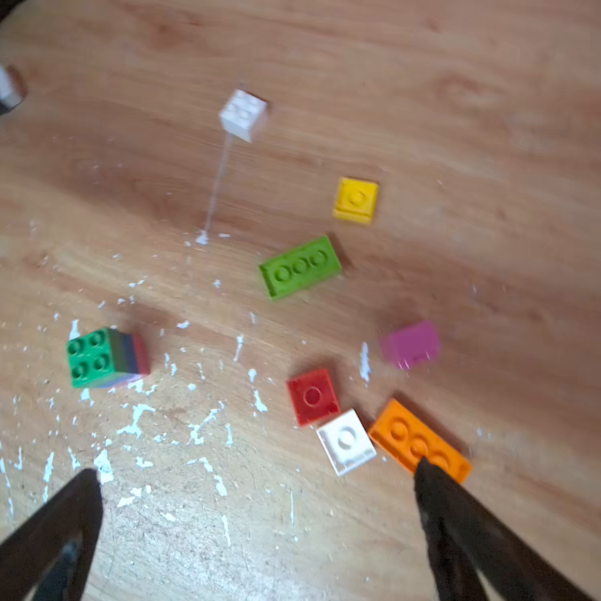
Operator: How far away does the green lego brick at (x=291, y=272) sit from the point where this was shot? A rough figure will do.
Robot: 287 mm
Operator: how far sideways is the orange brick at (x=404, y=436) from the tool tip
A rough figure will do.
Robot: 104 mm right
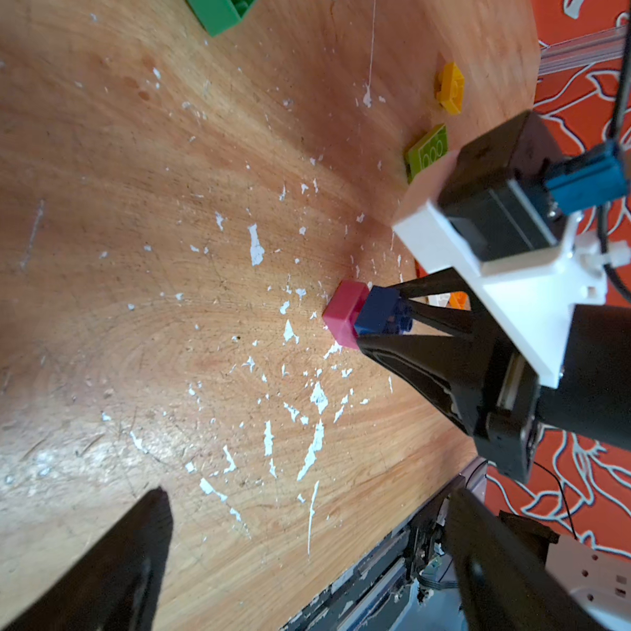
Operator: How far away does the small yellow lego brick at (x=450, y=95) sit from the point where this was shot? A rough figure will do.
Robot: 323 mm
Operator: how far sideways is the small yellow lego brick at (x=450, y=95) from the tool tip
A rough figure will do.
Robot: 131 mm right
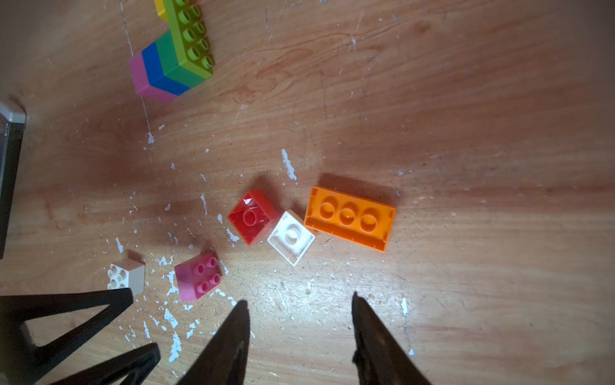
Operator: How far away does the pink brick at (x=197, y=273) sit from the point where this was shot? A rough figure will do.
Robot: 201 mm
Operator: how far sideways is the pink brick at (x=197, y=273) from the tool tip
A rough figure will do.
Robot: 98 mm left
